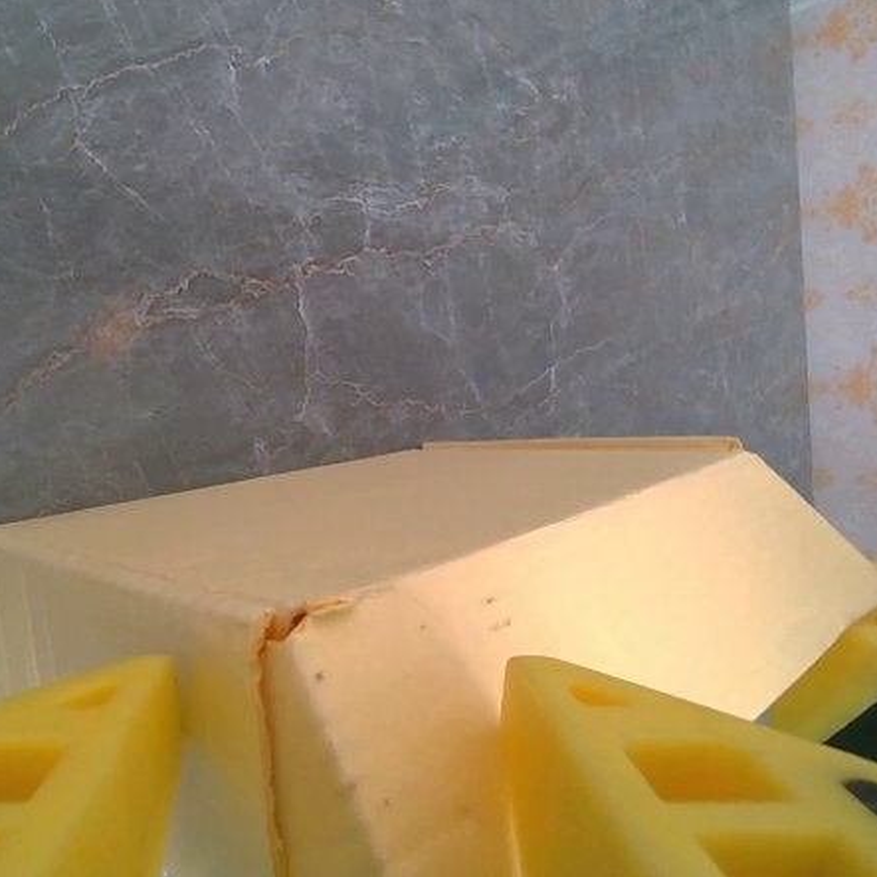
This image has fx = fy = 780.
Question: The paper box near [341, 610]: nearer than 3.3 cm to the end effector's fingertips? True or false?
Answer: true

